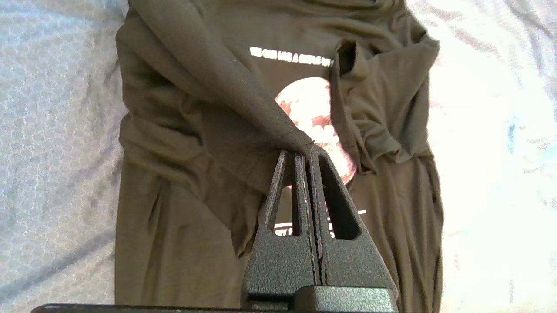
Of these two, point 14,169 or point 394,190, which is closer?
point 14,169

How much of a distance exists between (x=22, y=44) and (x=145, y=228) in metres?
0.167

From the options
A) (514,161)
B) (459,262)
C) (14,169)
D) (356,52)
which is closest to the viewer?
(14,169)

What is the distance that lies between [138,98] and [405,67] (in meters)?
0.327

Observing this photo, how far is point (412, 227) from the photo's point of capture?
1.304 ft

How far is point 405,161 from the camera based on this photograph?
1.299 ft

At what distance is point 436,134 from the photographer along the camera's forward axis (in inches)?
17.57

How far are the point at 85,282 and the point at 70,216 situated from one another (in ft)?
0.186

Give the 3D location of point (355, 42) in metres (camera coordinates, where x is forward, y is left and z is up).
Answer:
(0.315, -0.086, 0.133)

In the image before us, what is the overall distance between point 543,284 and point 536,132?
0.313m

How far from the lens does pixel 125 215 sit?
0.772 feet

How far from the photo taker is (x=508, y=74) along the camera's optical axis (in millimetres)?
549

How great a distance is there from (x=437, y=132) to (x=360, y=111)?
6.91 inches

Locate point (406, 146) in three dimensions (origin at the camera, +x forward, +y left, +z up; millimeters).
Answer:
(385, -176, 20)

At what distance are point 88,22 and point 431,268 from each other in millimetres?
505

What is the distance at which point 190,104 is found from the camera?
0.227m

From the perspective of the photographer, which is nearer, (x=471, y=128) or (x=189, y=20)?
(x=189, y=20)

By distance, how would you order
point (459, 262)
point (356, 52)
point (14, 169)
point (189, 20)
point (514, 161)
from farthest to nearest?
point (514, 161) > point (459, 262) > point (356, 52) > point (14, 169) > point (189, 20)

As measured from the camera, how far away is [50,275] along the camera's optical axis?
221mm

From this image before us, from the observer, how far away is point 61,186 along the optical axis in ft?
0.735

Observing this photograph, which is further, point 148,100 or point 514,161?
point 514,161

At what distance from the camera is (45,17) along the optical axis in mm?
217

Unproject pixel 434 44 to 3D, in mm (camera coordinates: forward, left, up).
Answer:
(385, -215, 160)
